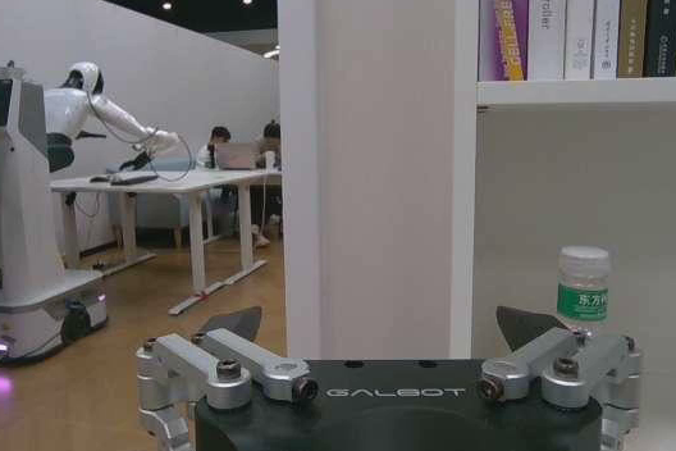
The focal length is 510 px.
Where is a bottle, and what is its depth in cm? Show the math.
Pixel: (584, 264)
Edge pixels: (559, 290), (607, 292)
Apparent span = sqrt((607 - 559)^2 + (292 - 290)^2) = 48 px
True span: about 3.9 cm
Distance = focal length * true span / apparent span = 510 * 3.9 / 48 = 41.4 cm
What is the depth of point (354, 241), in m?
0.71
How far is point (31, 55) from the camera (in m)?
3.72
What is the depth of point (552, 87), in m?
0.40
